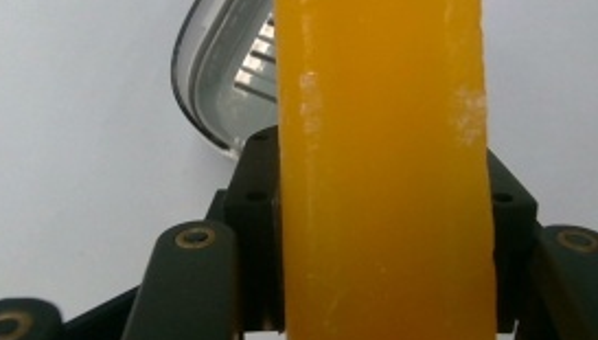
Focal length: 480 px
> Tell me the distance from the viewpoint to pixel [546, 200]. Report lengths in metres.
Close to 0.222 metres.
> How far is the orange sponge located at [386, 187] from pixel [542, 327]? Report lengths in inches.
roughly 1.3 inches
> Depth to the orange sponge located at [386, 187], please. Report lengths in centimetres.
It's roughly 7.4 centimetres from the lens.
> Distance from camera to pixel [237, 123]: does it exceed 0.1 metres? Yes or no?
yes
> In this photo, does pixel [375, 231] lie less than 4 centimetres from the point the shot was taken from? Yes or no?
no
